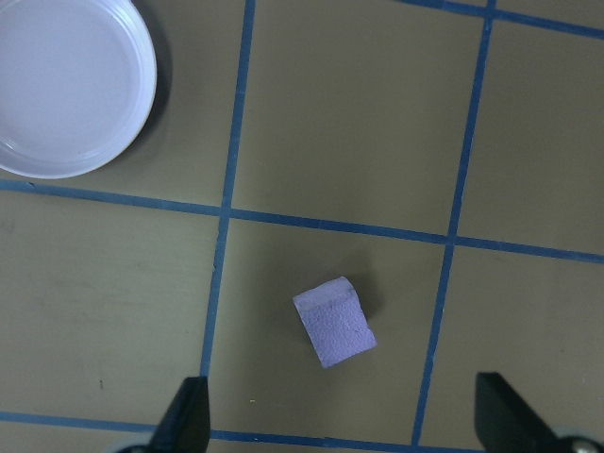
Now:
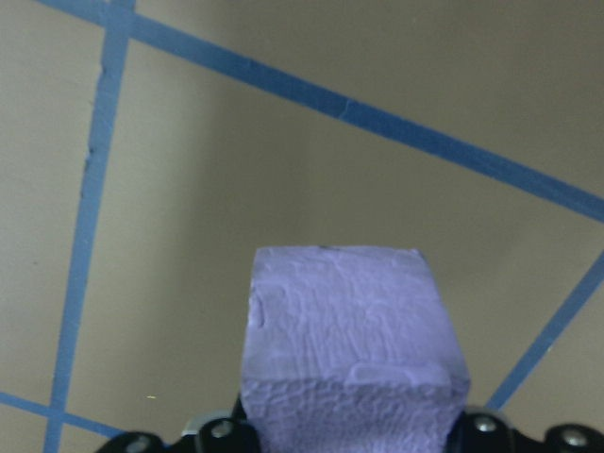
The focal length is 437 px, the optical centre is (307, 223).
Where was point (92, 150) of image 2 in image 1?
[215, 267]
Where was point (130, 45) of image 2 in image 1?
[230, 220]
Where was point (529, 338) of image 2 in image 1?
[432, 307]
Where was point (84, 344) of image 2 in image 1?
[215, 376]
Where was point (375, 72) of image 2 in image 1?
[327, 208]
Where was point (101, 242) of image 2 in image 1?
[222, 312]
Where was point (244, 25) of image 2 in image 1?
[274, 203]
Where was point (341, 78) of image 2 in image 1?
[315, 213]
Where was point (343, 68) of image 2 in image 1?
[315, 209]
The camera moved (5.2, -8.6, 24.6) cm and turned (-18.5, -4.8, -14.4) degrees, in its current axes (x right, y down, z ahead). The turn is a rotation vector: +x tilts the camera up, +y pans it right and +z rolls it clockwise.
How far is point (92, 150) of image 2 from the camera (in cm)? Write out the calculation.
Same point in image 1: (215, 267)
Lens distortion: small
Without the rotation = (215, 267) rotated by (18.5, 4.8, 14.4) degrees = (260, 106)
Shift in x = 260 - 92 = 168 px
Pixels from centre = 260 - 307 = -47 px
Depth = (focal length * move right - pixels from centre * move ahead) / shift = (437 * 5.2 - (-47) * 24.6) / 168 = (2272.4 - (-1156.2)) / 168 = 3428.6 / 168 = 20.4 cm
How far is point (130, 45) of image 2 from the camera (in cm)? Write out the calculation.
Same point in image 1: (230, 220)
Lens distortion: small
Without the rotation = (230, 220) rotated by (18.5, 4.8, 14.4) degrees = (285, 60)
Shift in x = 285 - 130 = 155 px
Pixels from centre = 285 - 307 = -22 px
Depth = (focal length * move right - pixels from centre * move ahead) / shift = (437 * 5.2 - (-22) * 24.6) / 155 = (2272.4 - (-541.2)) / 155 = 2813.6 / 155 = 18.2 cm
